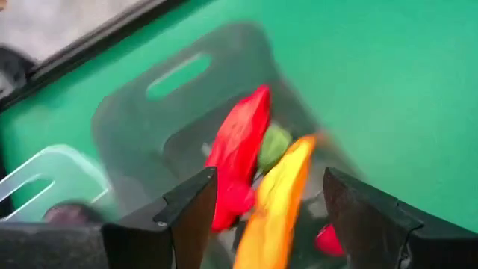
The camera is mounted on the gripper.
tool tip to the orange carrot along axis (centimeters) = 2.7
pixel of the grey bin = [134, 112]
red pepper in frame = Y
